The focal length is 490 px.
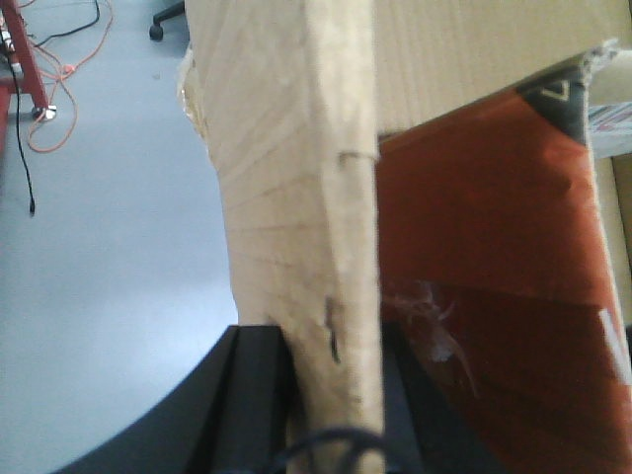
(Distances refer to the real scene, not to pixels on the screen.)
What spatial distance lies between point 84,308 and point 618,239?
122.7cm

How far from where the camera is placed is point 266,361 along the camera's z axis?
3.60 inches

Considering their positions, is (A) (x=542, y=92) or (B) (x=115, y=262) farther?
(B) (x=115, y=262)

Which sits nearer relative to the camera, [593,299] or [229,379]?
[229,379]

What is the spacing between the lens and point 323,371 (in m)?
0.086

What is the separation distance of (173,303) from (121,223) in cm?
25.6

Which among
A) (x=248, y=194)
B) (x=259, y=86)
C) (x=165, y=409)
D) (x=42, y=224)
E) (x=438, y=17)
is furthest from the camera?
(x=42, y=224)

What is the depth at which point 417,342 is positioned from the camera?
20.5cm

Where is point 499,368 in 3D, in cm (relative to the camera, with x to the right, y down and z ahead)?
(6.6, 5.2, 16.6)

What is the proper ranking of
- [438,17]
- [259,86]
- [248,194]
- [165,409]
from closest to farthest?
1. [165,409]
2. [259,86]
3. [248,194]
4. [438,17]

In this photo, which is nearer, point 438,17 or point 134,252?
point 438,17

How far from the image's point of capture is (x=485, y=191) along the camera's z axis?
14.3 cm

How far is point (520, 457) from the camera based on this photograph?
160 millimetres

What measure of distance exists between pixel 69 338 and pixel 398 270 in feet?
3.949

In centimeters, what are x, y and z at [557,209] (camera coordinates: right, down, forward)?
(6.1, -0.1, 11.9)

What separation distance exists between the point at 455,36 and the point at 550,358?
22.0 cm

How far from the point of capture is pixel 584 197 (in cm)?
11.5

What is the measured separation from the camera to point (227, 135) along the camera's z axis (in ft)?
0.570

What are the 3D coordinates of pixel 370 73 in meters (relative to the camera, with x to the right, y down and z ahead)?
(0.010, -0.022, 0.077)

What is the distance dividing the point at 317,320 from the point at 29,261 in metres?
1.377

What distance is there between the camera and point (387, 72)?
0.938ft

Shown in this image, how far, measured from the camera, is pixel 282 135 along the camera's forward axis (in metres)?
0.101

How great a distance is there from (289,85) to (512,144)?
0.223 feet
